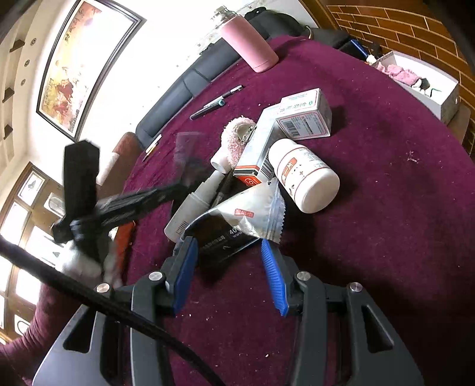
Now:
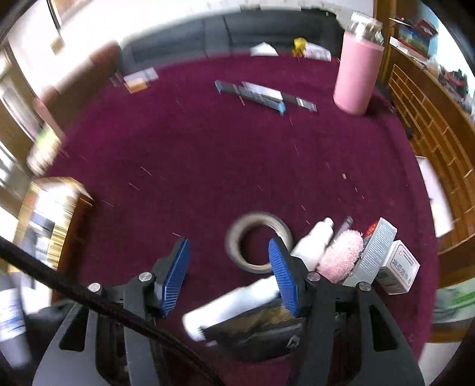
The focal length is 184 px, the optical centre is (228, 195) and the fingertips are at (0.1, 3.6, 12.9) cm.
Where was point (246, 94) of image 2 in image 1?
[203, 110]
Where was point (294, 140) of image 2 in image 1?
[228, 114]
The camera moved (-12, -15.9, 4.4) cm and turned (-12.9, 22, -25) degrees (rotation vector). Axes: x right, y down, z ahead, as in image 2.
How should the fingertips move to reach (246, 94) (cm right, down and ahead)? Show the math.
Match in image 1: (203, 110)
Lens distortion: significant, but it mostly cancels in the depth
With the camera's turn undone = (203, 110) rotated by (12.9, -22, 25) degrees = (177, 20)
Shift in y = 20 - 94 = -74 px
Pixels from centre = 20 - 195 = -175 px
Depth = (focal length · move down - pixels from centre · move ahead) / shift = (184 · (-15.9) - (-175) · 4.4) / (-74) = (-2925.6 - (-770)) / (-74) = -2155.6 / (-74) = 29.1 cm
Right of the camera ≈ 3.3 cm
Down from the camera ≈ -18.0 cm
Offset = (right, down, depth) - fingertips = (3.3, -18.0, 29.1) - (0.1, 3.6, 12.9) = (3.2, -21.6, 16.2) cm
Would closing now pinch that exact spot? no
